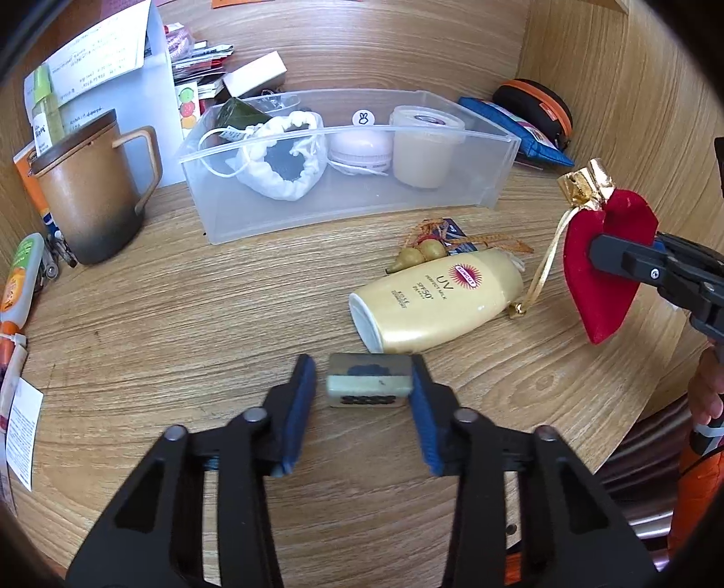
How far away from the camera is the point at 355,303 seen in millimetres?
133

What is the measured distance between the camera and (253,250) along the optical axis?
0.586 feet

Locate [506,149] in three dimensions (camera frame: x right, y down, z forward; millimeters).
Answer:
(119, -119, 186)

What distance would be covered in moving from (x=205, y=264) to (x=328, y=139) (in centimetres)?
11.4

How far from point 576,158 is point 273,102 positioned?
0.451 m

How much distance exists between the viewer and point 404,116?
7.86 inches

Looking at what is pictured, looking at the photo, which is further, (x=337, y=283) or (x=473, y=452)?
(x=337, y=283)

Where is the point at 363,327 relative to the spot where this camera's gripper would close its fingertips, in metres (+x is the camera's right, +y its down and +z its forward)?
(0.001, -0.018, 0.002)

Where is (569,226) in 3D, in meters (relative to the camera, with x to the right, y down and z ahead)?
(0.104, -0.033, 0.109)

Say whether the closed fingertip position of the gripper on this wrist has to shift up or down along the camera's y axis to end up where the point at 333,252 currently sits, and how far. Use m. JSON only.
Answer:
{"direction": "up", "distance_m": 0.062}

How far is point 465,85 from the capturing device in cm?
36.8

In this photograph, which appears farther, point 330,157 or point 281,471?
point 330,157

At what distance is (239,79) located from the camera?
0.226 meters

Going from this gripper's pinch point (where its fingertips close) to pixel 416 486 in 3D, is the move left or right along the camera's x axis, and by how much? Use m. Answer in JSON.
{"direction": "right", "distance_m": 0.023}

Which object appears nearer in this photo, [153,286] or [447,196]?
[153,286]

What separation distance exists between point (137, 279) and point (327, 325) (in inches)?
5.83

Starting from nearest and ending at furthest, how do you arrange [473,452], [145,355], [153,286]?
[473,452] → [145,355] → [153,286]

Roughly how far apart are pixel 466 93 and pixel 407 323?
0.483 meters

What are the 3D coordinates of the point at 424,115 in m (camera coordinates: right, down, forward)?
(0.056, -0.161, 0.211)

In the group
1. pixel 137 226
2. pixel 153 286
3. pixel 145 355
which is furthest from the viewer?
pixel 137 226

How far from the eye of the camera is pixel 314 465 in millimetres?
100

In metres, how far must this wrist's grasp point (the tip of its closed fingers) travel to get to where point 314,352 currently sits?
0.025

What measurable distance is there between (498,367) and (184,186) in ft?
1.056

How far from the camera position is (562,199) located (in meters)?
0.290

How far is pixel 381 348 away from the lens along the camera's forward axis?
119mm

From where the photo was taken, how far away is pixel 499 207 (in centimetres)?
24.5
